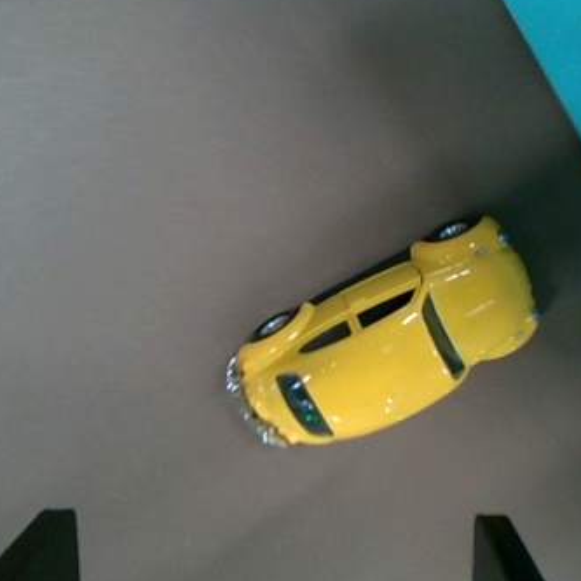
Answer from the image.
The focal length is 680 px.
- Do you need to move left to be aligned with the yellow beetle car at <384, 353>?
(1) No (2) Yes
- (1) No
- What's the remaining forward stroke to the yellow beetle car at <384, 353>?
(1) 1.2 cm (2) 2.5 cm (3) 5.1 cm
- (3) 5.1 cm
